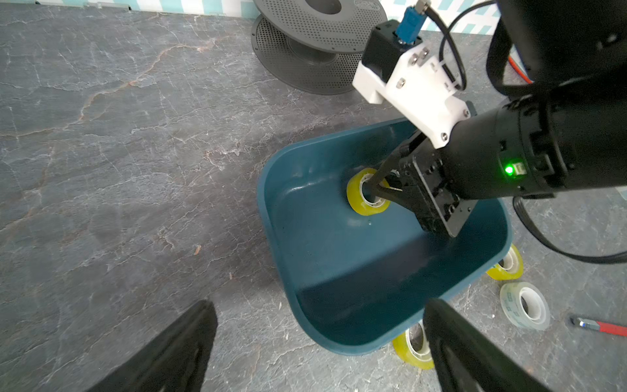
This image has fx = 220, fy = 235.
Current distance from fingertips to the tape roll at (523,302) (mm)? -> Approximately 316 mm.
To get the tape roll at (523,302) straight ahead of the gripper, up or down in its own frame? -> In the end effector's frame, pointing straight at the tape roll at (523,302) requires the gripper to move down.
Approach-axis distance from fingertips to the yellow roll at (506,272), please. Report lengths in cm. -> Roughly 12.9 cm.
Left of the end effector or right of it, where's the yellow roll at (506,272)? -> Confirmed: right.
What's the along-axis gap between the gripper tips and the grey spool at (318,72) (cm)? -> Looks like 31.9 cm.
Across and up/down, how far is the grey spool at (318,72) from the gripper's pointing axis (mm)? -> Aligning the claw with the grey spool at (318,72) in gripper coordinates takes 5 mm to the right and 86 mm up.
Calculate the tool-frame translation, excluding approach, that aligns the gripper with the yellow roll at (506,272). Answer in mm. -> The gripper should go 227 mm to the right and 114 mm down.
